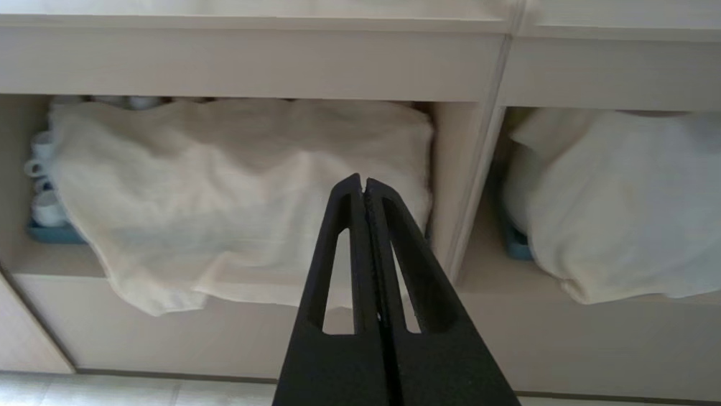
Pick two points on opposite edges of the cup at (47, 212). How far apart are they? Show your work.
True size ≈ 7.0 cm
Edges: (38, 194), (54, 226)
Size in pixels = √((54 − 38)² + (226 − 194)²) = 36 px
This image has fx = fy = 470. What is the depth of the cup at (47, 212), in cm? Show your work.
Distance from the camera = focal length × true size ÷ size in pixels = 470 × 7.0 ÷ 36 = 91.4 cm
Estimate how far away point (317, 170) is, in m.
0.80
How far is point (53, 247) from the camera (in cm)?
93.2
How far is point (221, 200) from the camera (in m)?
0.84
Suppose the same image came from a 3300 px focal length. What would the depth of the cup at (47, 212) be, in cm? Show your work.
Distance from the camera = focal length × true size ÷ size in pixels = 3300 × 7.0 ÷ 36 = 641.7 cm
